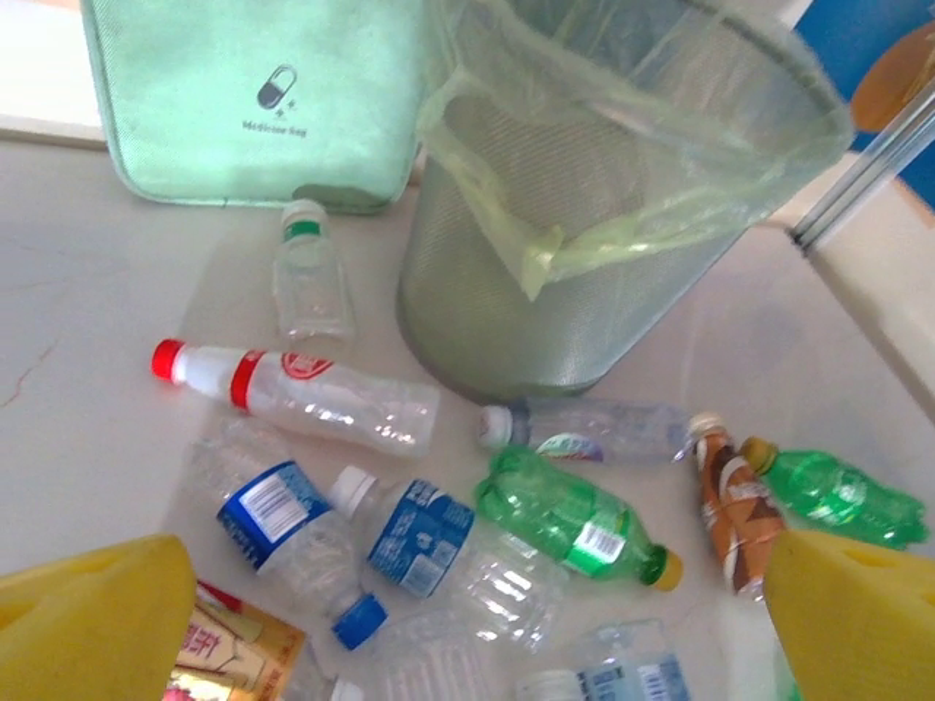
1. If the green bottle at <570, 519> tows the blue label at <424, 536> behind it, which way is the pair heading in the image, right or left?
right
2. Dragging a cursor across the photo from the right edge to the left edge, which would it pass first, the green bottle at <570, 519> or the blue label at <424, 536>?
the green bottle
